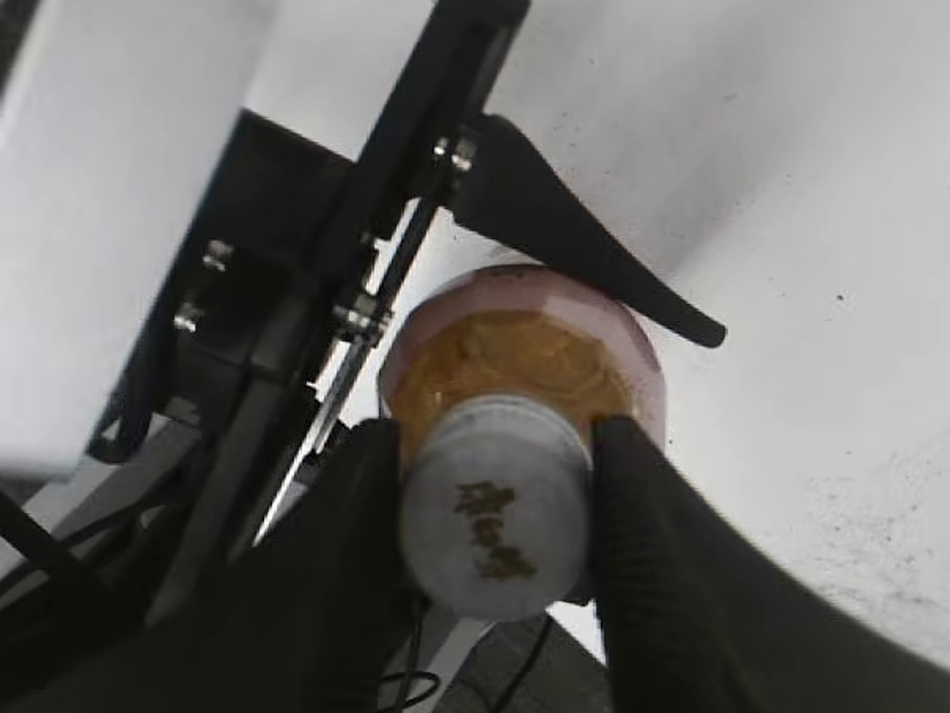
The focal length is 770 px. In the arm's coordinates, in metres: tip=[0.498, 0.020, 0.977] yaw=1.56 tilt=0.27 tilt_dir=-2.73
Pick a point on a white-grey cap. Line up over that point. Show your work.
White-grey cap: at (496, 510)
Where the gripper would land: (499, 477)
Error right in the picture ~ 0.001 m
Error up in the picture ~ 0.000 m
Picture right, in the arm's axes = (cos(yaw), sin(yaw)) = (cos(1.56), sin(1.56)) = (0.011, 1.000)
Picture up, in the arm's axes = (-sin(yaw), cos(yaw)) = (-1.000, 0.011)
Move = error right * picture right + error up * picture up = 0.001 * (0.011, 1.000) + 0.000 * (-1.000, 0.011) = (0.000, 0.001) m
New position = tip + move = (0.498, 0.020) + (0.000, 0.001) = (0.498, 0.021) m
Distance to move = sqrt(0.000**2 + 0.001**2) = 0.001 m
Lined up to begin with (within 0.02 m)? 0.001 < 0.02, so yes
